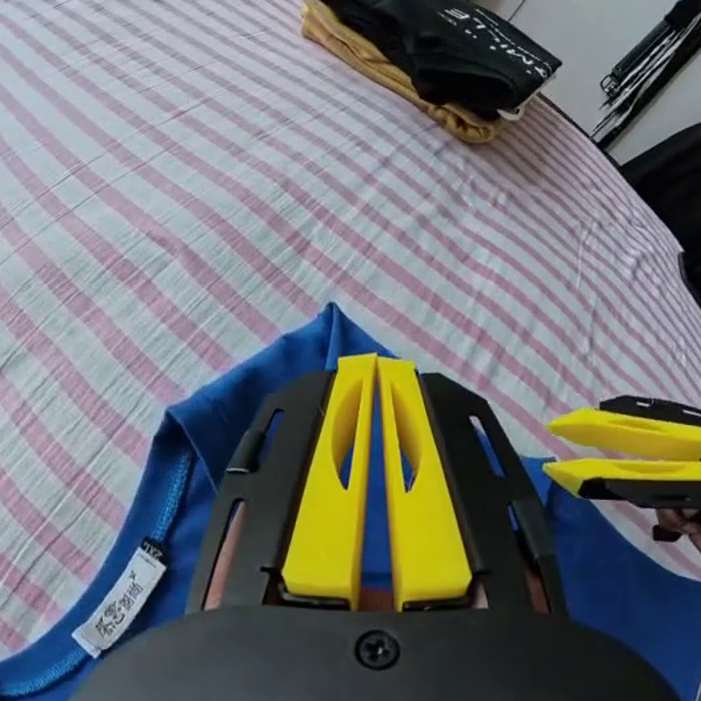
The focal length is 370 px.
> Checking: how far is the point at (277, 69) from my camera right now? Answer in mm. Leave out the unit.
407
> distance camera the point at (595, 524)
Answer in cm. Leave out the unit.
30.0
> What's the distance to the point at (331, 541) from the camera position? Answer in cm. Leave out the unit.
6.8
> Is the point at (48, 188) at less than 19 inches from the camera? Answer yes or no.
yes
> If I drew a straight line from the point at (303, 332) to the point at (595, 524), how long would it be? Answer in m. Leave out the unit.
0.334
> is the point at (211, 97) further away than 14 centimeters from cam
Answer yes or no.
yes
